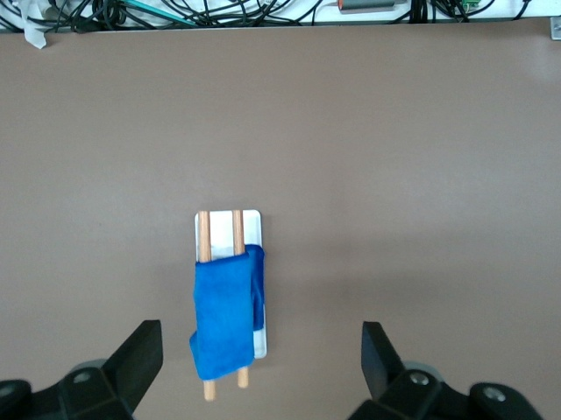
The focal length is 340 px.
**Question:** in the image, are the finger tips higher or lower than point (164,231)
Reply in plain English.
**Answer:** In the image, the finger tips appear lower than point (164,231).

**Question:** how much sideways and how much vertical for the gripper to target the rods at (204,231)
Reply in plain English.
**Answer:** For a straight-on approach to the rods at (204,231), shift the end effector 3.5 in to the left and 0.6 in up.

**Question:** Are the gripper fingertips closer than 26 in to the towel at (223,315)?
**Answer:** yes

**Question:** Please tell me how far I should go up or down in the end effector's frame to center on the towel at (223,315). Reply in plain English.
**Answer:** The up/down move of the end effector in its own frame that lines it up with the towel at (223,315) is 3.6 in down.

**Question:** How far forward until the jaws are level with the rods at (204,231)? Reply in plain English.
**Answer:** In the pointing direction, the distance still to close between the jaws and the rods at (204,231) is 10.6 in.

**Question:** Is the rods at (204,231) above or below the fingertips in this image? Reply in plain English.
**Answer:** In the image, the rods at (204,231) is above the fingertips.

